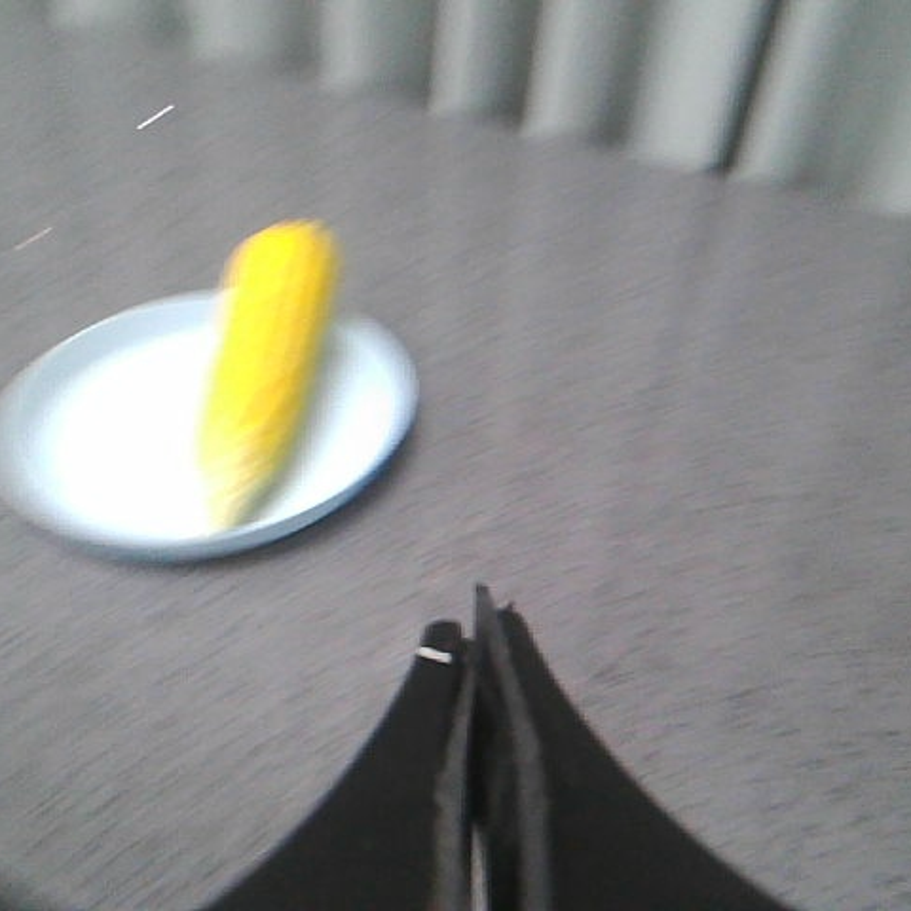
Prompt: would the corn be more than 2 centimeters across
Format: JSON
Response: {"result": true}

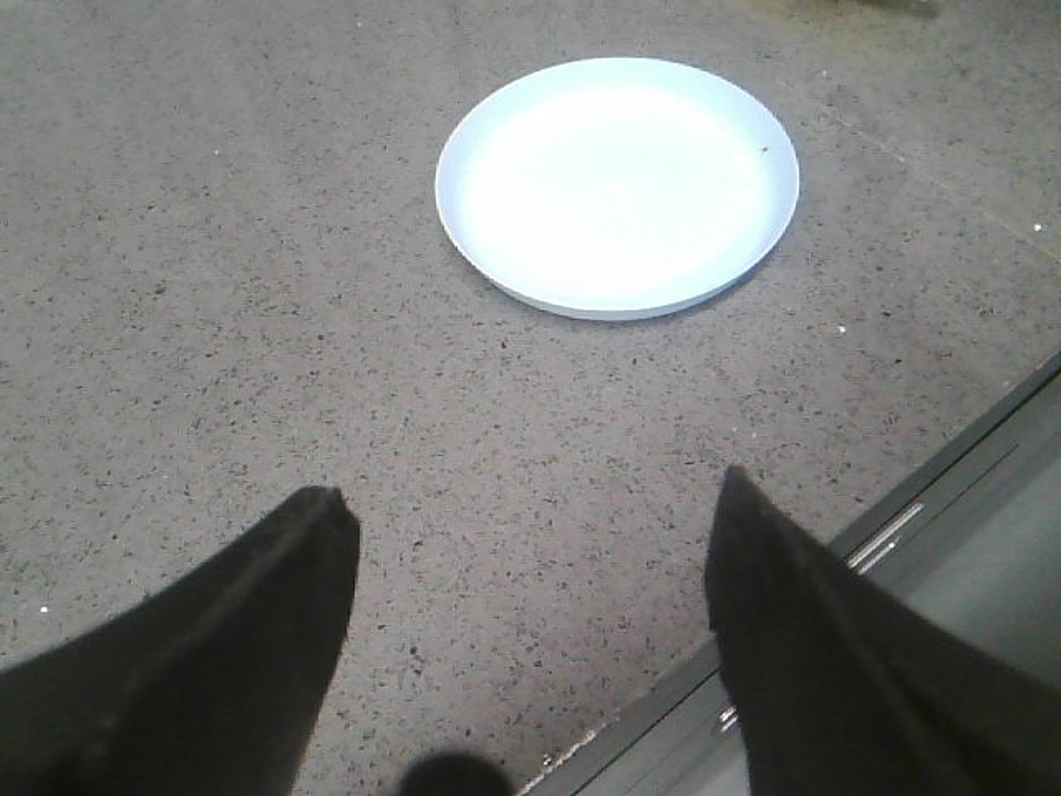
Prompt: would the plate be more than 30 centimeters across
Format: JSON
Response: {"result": false}

